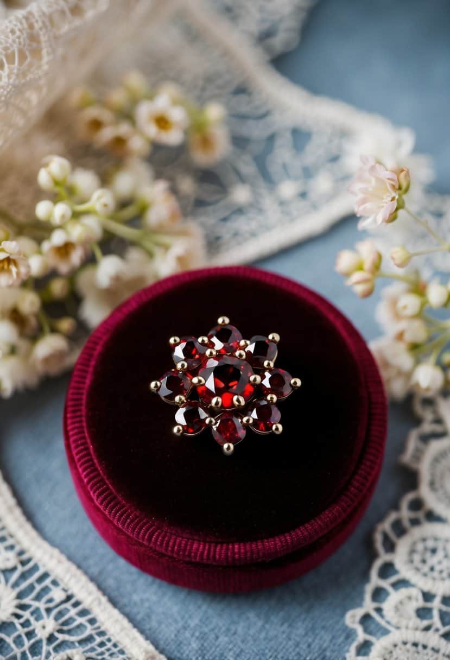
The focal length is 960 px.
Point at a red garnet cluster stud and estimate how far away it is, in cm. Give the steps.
Position in the image: (225, 385)
Edges: (152, 381), (299, 386)
Apparent span = sqrt((299 - 152)**2 + (386 - 381)**2) = 147 px
Actual span ~ 2.2 cm
Depth = focal length * actual span / apparent span = 960 * 2.2 / 147 = 14.4 cm
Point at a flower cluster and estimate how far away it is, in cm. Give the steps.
Position in the image: (152, 120)
Edges: (74, 101), (228, 134)
Apparent span = sqrt((228 - 74)**2 + (134 - 101)**2) = 157 px
Actual span ~ 3.0 cm
Depth = focal length * actual span / apparent span = 960 * 3.0 / 157 = 18.3 cm
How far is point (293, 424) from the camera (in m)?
0.151
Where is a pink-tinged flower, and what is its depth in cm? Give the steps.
Position in the image: (375, 192)
Edges: (372, 156), (376, 225)
Apparent span = sqrt((376 - 372)**2 + (225 - 156)**2) = 69 px
Actual span ~ 1.1 cm
Depth = focal length * actual span / apparent span = 960 * 1.1 / 69 = 15.3 cm
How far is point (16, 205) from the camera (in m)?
0.176
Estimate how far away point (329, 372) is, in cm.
15.6
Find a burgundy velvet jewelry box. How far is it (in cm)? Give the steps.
Position in the image: (194, 475)
Edges: (70, 457), (384, 417)
Apparent span = sqrt((384 - 70)**2 + (457 - 417)**2) = 317 px
Actual span ~ 4.9 cm
Depth = focal length * actual span / apparent span = 960 * 4.9 / 317 = 14.8 cm
